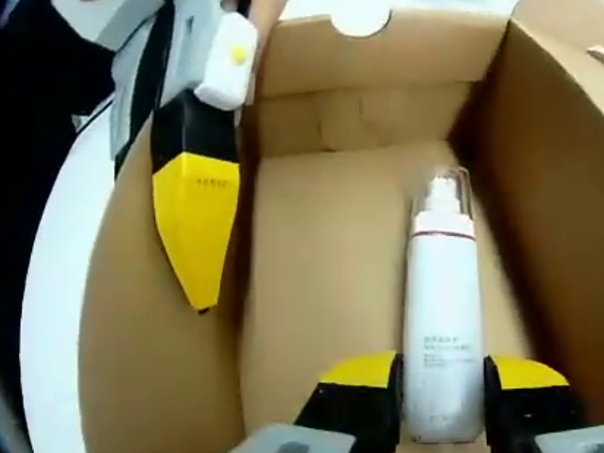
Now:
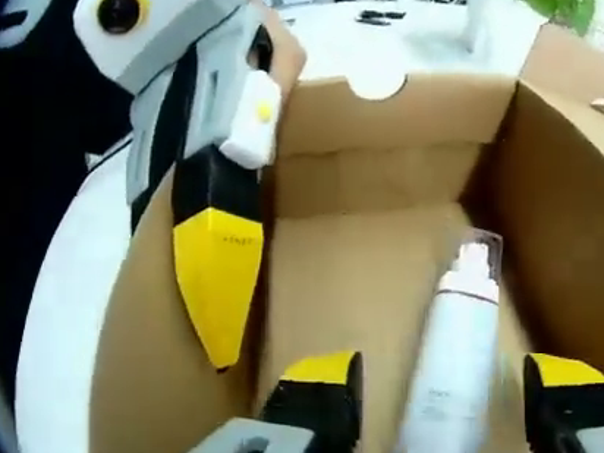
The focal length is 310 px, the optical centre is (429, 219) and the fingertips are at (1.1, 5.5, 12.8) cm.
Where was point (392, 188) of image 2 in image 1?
[377, 127]
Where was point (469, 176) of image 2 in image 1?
[458, 115]
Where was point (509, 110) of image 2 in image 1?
[500, 49]
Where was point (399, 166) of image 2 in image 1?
[385, 105]
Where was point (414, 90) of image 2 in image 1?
[400, 26]
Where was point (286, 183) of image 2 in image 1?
[268, 124]
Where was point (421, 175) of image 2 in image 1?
[408, 113]
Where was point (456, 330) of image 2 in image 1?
[441, 272]
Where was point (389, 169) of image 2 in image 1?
[374, 108]
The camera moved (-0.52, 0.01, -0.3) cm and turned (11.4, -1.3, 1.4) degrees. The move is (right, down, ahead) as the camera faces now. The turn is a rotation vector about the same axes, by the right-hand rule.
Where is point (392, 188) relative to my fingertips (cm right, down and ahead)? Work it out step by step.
In image 1: (377, 127)
Lens distortion: small
Corrected for the turn = (377, 127) rotated by (-11.4, 1.3, -1.4) degrees = (385, 193)
Shift in x = 385 − 392 = -7 px, too small to triangulate
Depth by eye ≈ 18.4 cm
Right of the camera = (x − centre x) × depth ÷ focal length = (392 − 429) × 18.4 ÷ 310 = -2.2 cm
Down from the camera = (y − centre y) × depth ÷ focal length = (188 − 219) × 18.4 ÷ 310 = -1.8 cm
Offset = (right, down, depth) − fingertips = (-2.2, -1.8, 18.4) − (1.1, 5.5, 12.8) = (-3.3, -7.3, 5.6) cm
Would closing now pinch that exact spot? no
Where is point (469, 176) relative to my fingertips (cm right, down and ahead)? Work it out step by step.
In image 1: (458, 115)
Lens distortion: small
Corrected for the turn = (458, 115) rotated by (-11.4, 1.3, -1.4) degrees = (462, 179)
Shift in x = 462 − 469 = -7 px, too small to triangulate
Depth by eye ≈ 19.1 cm
Right of the camera = (x − centre x) × depth ÷ focal length = (469 − 429) × 19.1 ÷ 310 = 2.5 cm
Down from the camera = (y − centre y) × depth ÷ focal length = (176 − 219) × 19.1 ÷ 310 = -2.6 cm
Offset = (right, down, depth) − fingertips = (2.5, -2.6, 19.1) − (1.1, 5.5, 12.8) = (1.4, -8.1, 6.3) cm
Would closing now pinch that exact spot? no
